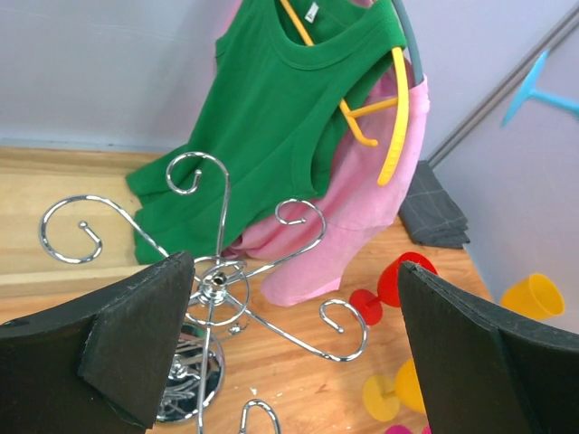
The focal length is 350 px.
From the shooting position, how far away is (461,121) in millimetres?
944

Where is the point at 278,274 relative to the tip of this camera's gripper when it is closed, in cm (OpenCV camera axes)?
(-2.1, 5.3, 31.7)

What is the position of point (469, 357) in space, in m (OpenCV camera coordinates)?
(0.043, 0.034, 0.087)

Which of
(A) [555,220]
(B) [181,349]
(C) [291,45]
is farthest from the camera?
(A) [555,220]

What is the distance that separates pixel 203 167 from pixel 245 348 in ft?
1.011

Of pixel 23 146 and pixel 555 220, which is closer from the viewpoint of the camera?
pixel 23 146

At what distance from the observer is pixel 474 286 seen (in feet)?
2.784

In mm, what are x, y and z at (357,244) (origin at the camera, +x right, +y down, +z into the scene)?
(70, 27, 395)

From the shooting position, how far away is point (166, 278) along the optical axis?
120mm

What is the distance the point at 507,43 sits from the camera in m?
0.756

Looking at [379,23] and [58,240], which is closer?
[379,23]

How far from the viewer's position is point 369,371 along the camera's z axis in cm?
63.1

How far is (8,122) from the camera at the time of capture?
1.962 ft

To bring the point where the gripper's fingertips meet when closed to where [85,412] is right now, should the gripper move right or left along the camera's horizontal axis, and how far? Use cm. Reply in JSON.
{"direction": "left", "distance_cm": 4.5}

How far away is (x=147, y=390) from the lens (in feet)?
0.354

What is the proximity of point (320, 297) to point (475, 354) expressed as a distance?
605mm

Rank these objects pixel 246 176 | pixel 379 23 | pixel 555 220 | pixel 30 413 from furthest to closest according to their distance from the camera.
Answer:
pixel 555 220 > pixel 246 176 > pixel 379 23 > pixel 30 413

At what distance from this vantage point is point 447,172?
1017 mm

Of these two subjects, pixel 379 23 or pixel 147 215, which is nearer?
pixel 379 23

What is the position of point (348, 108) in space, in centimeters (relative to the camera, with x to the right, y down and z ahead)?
(4.9, -10.2, 32.3)

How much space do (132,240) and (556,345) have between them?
626mm

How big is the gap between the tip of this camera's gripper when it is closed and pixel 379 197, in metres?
0.204

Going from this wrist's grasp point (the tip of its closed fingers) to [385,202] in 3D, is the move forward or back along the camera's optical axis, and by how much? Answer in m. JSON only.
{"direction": "forward", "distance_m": 0.186}

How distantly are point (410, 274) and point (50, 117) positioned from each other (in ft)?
2.305

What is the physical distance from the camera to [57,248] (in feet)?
1.789

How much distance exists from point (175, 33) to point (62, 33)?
15.7 centimetres
